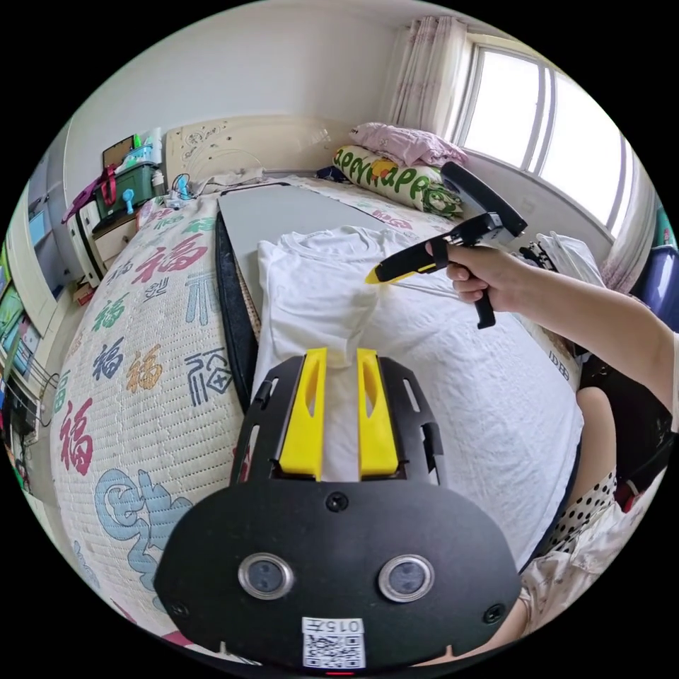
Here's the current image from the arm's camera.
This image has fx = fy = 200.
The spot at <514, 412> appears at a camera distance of 34.1 centimeters.
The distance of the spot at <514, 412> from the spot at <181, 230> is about 161.0 centimeters.
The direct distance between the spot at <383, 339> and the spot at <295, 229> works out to 64.9 centimeters.
